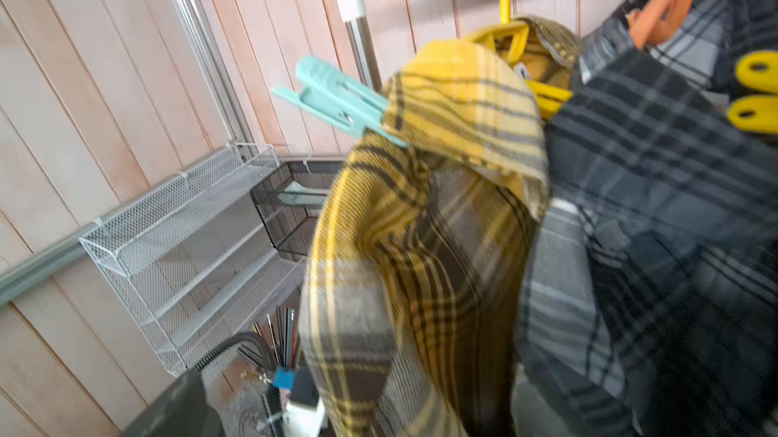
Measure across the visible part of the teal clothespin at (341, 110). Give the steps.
Physical size ≈ 2.4 cm
Edges: (333, 126), (358, 81)
Size in the image = √((358 − 333)² + (126 − 81)²) = 51 px
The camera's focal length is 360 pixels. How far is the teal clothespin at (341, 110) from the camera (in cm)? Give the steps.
Distance from the camera = focal length × physical size ÷ size in the image = 360 × 2.4 ÷ 51 = 16.9 cm
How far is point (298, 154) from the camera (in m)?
0.764
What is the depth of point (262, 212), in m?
0.685
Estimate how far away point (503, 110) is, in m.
0.147
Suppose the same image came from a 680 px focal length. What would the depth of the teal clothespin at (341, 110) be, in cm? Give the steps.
Distance from the camera = focal length × physical size ÷ size in the image = 680 × 2.4 ÷ 51 = 32.0 cm
